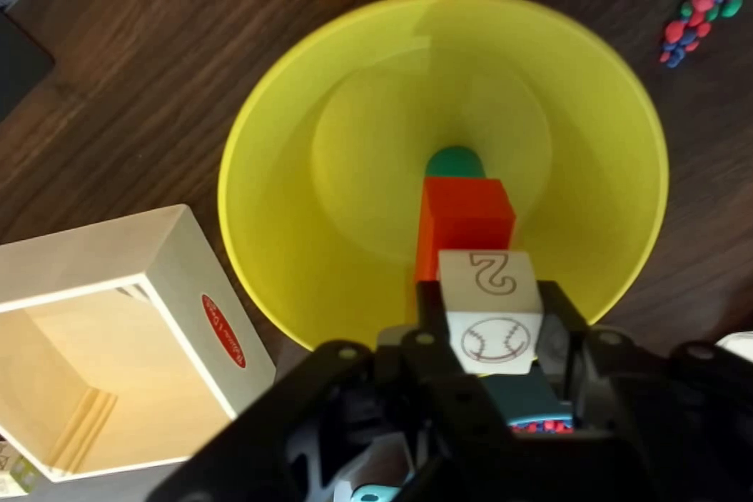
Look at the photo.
Which side, left or right, should the arm veer to deliberately nudge the baseball at [495, 338]? right
Discarding the one that sits lower in the picture, which of the red block at [467, 220] or the wooden number block at [492, 300] is kept? the red block
